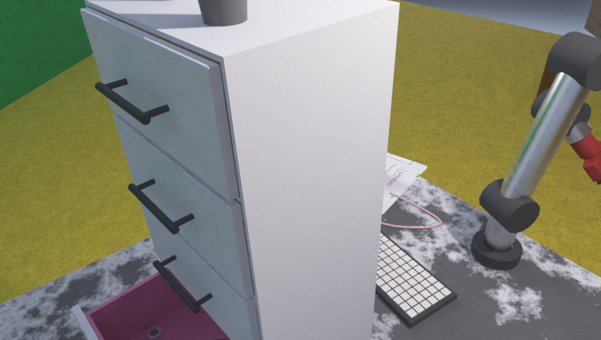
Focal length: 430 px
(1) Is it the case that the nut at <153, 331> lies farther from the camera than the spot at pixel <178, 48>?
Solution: Yep.
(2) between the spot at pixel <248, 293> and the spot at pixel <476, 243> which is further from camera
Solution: The spot at pixel <476, 243>.
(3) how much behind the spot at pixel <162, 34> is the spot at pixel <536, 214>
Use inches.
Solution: 18.1 inches.
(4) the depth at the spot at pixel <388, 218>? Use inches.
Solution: 44.0 inches.
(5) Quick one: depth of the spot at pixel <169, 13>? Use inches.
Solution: 19.3 inches.
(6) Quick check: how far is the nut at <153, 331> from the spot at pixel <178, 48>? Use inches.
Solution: 25.0 inches.
